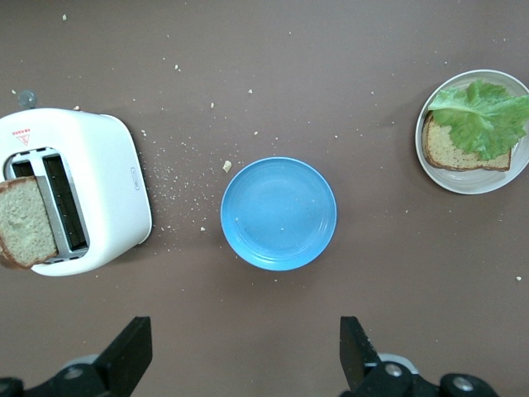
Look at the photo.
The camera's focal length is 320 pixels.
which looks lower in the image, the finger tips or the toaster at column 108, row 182 In the image, the finger tips appear lower than the toaster at column 108, row 182.
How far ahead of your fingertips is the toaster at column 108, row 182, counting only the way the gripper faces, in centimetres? Estimated 28.6 centimetres.
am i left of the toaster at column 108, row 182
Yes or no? No.
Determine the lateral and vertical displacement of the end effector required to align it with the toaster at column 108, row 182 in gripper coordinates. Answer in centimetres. It's 21.1 centimetres left and 6.5 centimetres up in the gripper's frame.
